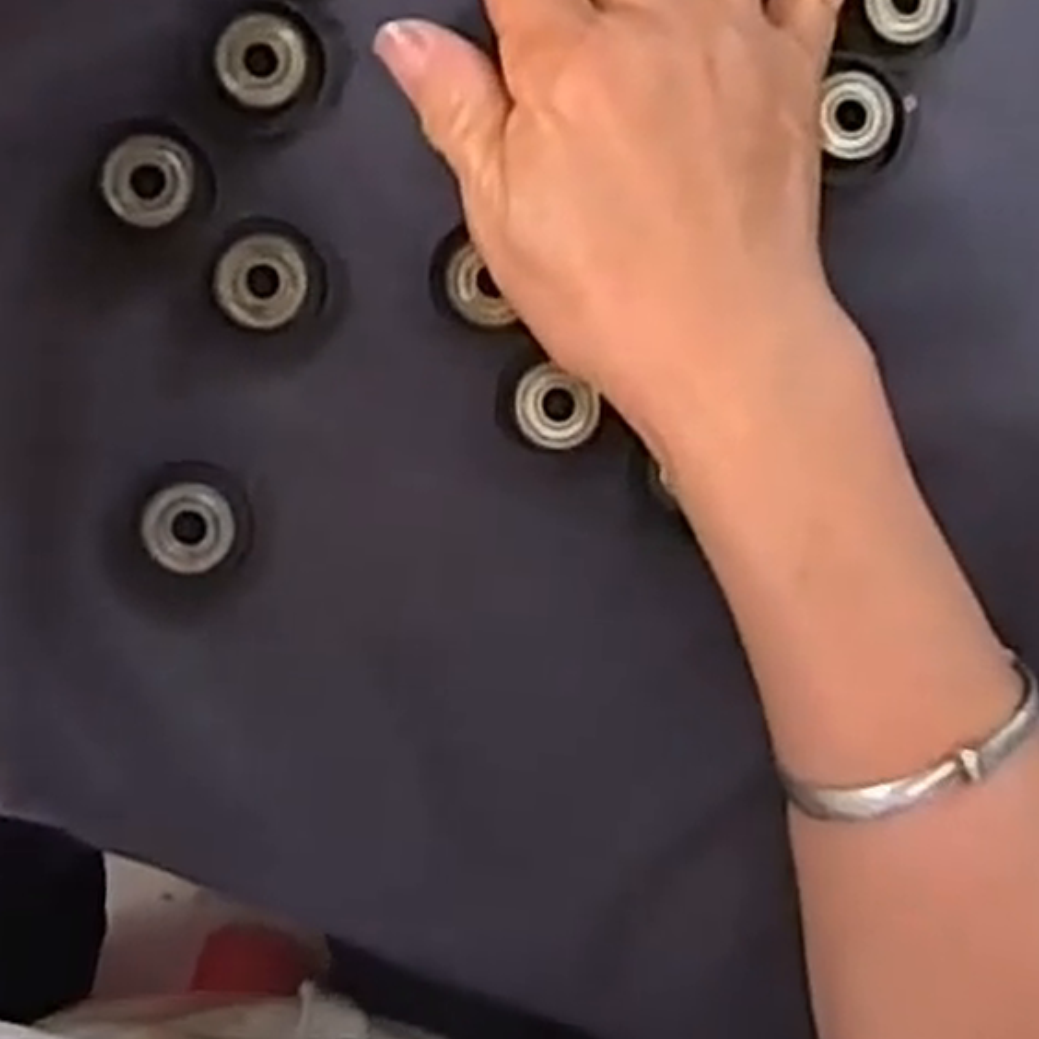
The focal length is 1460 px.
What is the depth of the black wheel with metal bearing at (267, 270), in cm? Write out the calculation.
Opposite edges: (207, 278), (327, 278)
Actual size ≈ 2.9 cm
Size in pixels = 327 - 207 = 120 px
Depth = focal length · actual size / size in pixels = 1460 · 2.9 / 120 = 35.3 cm
